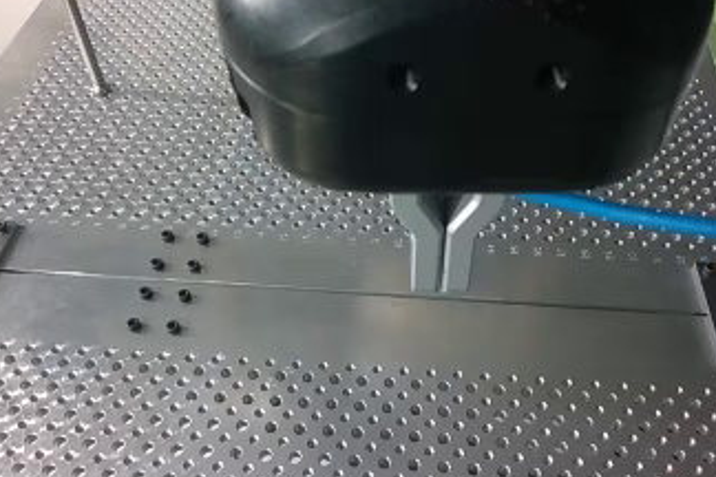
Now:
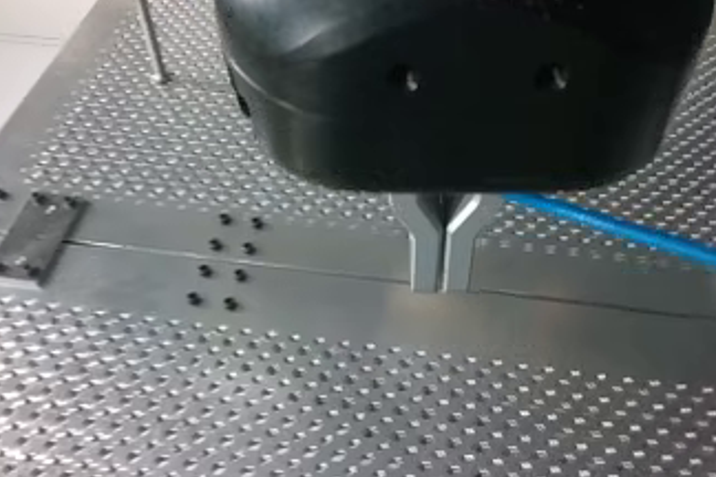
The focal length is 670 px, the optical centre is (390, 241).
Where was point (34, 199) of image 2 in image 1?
out of view
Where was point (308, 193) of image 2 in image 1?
[258, 203]
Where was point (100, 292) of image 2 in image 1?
[34, 323]
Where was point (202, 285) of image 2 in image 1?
[143, 310]
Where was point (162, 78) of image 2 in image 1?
[101, 90]
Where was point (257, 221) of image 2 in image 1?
[203, 237]
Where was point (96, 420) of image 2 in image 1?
[26, 464]
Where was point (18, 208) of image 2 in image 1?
out of view
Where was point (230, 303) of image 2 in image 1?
[174, 327]
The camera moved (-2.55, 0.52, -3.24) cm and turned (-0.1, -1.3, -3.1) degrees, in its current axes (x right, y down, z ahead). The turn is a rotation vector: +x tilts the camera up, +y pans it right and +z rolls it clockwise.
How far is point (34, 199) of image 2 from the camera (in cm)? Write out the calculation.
In image 1: out of view, so can't triangulate
Depth ≈ 61.4 cm
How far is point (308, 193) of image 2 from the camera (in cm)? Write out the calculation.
In image 1: (258, 203)
Lens distortion: small
Without the rotation = (258, 203) rotated by (0.1, 1.3, 3.1) degrees = (276, 195)
Shift in x = 276 - 308 = -32 px
Pixels from centre = 276 - 390 = -114 px
Depth = (focal length · move right - pixels from centre · move ahead) / shift = (670 · (-2.55) - (-114) · (-3.24)) / (-32) = (-1708.5 - 369.36) / (-32) = -2077.86 / (-32) = 64.9 cm
